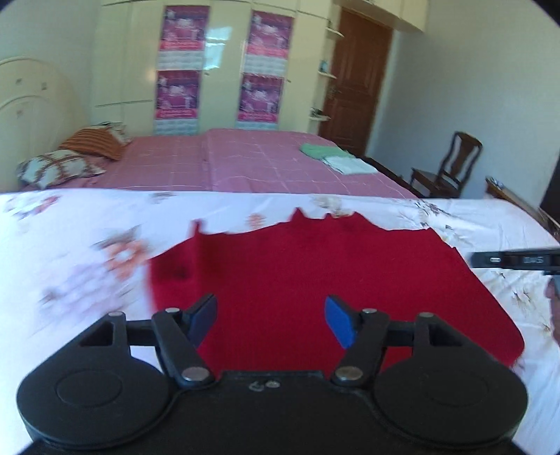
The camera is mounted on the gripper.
- How far off is pixel column 324, row 105 from whoever took this picture (metres)? Use a full sentence.
- The picture puts pixel column 324, row 105 at a depth of 2.78 meters.
- Tell me the distance between the camera and pixel column 379, row 146. Report lengths in metres. Use a full sentence.
- As far as I can tell, pixel column 379, row 146 is 3.21 meters from the camera.
- At what distance from the camera does pixel column 391, row 131 appear (metres)? Use a full sentence.
- From the lens, pixel column 391, row 131 is about 2.96 meters away.
- From the viewpoint of this shot, is pixel column 222, row 117 under 1.1 meters away?
- Nope.
